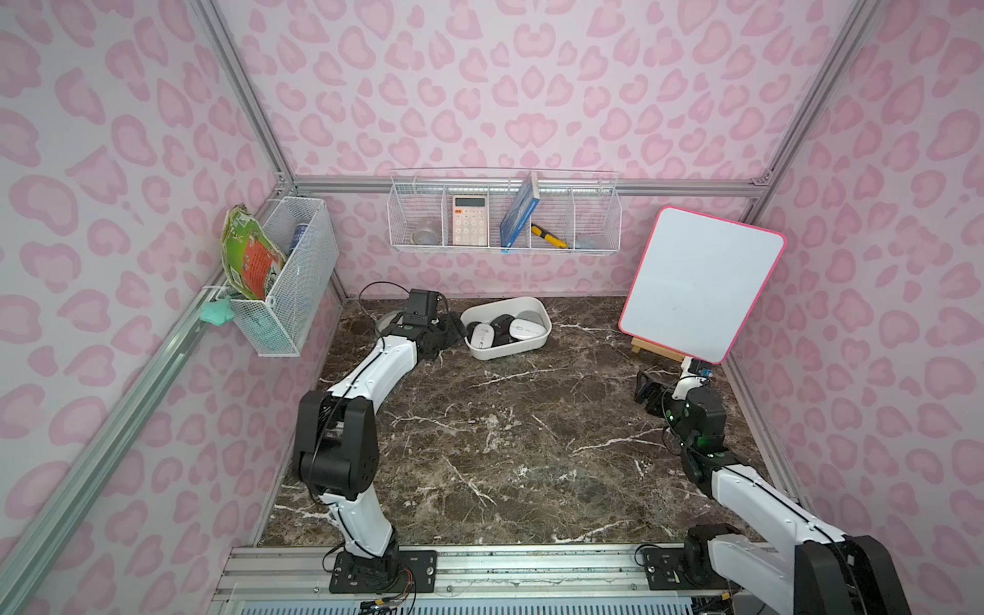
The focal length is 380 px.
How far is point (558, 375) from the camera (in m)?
1.043
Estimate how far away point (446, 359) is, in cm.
108.0
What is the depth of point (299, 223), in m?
0.894
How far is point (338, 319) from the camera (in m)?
1.238
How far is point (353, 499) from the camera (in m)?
0.509
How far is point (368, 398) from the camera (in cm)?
51.6
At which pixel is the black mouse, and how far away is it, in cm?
(500, 324), 111.4 cm
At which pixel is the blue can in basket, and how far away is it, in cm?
(300, 228), 89.5 cm
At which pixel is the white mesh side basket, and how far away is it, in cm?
(281, 324), 74.4 cm
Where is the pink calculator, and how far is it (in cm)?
(469, 211), 96.2 cm
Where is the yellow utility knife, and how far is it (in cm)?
(548, 237), 99.6 cm
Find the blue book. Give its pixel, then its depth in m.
(520, 210), 0.907 m
